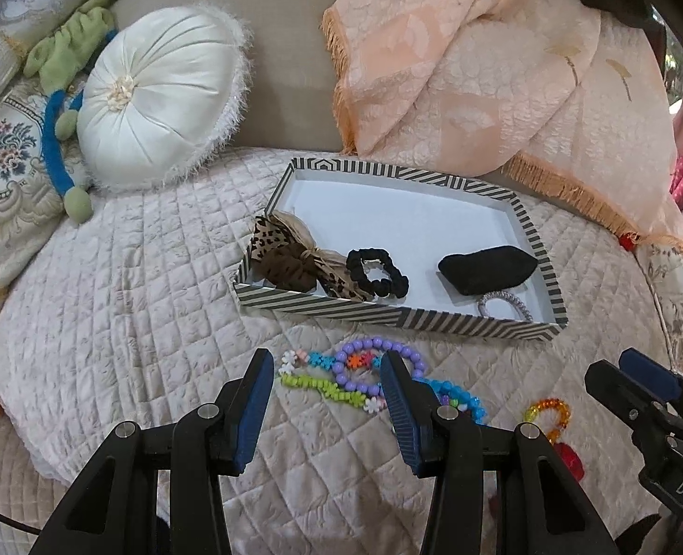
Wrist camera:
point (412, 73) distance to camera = 0.341 m
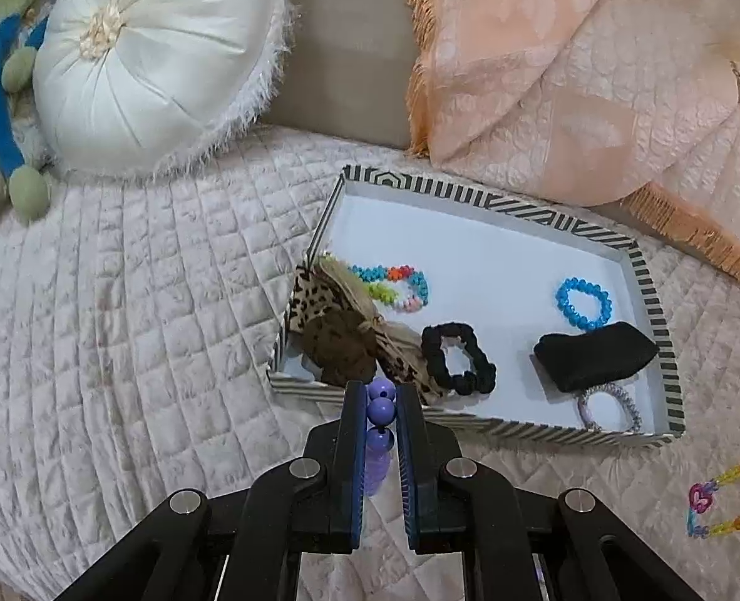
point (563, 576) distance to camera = 0.049 m
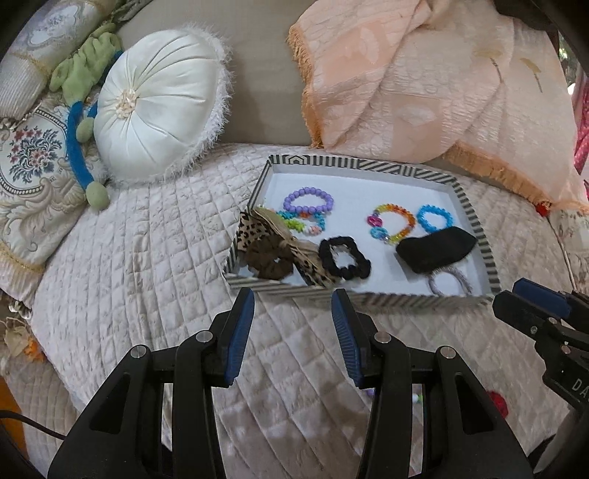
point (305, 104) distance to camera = 0.349 m
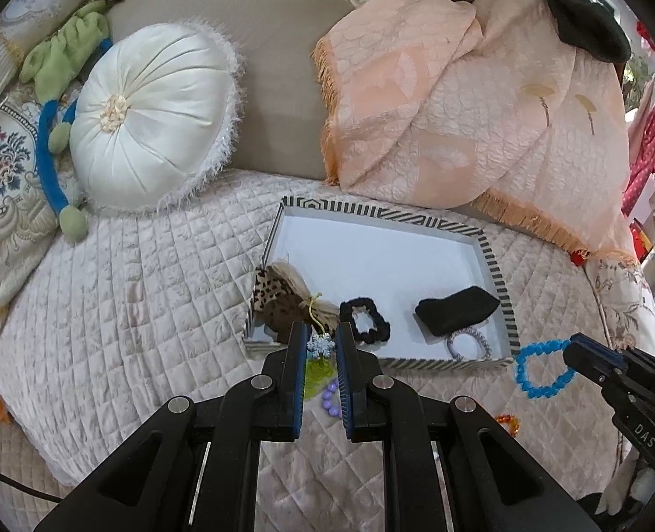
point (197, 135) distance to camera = 0.342 m
